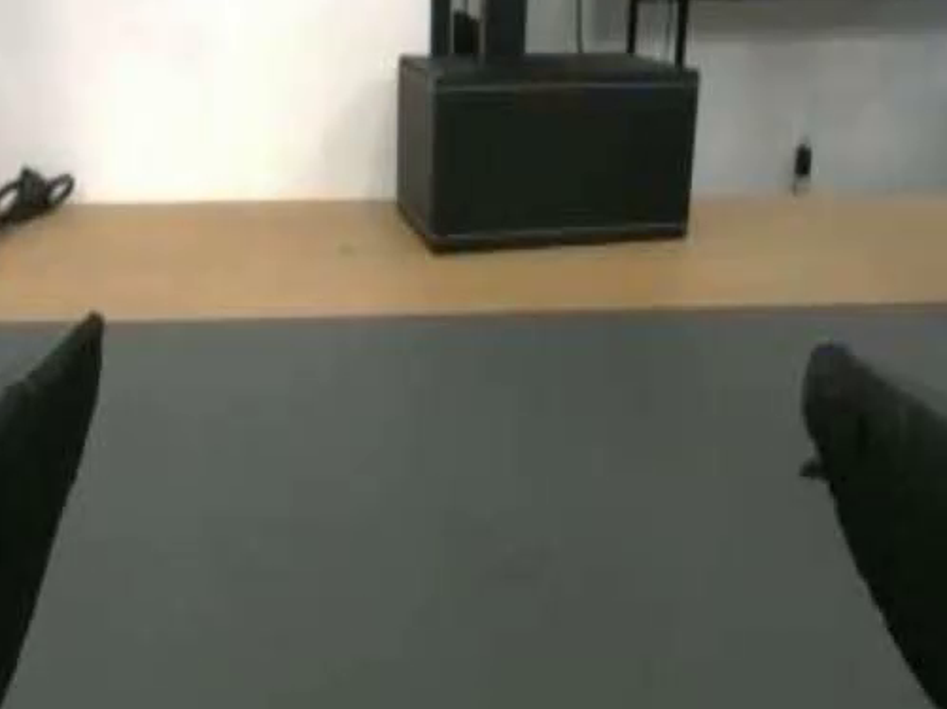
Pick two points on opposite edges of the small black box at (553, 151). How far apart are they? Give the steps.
True size: about 21.7 cm
Edges: (397, 154), (692, 150)
Size in the image = sqrt((692 - 397)^2 + (154 - 150)^2) = 295 px
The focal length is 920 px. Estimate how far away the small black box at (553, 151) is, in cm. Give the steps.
Distance from the camera = focal length * true size / size in the image = 920 * 21.7 / 295 = 67.7 cm
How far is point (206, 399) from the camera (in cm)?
44.7
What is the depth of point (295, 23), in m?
0.762
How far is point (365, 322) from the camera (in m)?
0.530
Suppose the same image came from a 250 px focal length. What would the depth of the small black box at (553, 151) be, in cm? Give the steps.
Distance from the camera = focal length * true size / size in the image = 250 * 21.7 / 295 = 18.4 cm
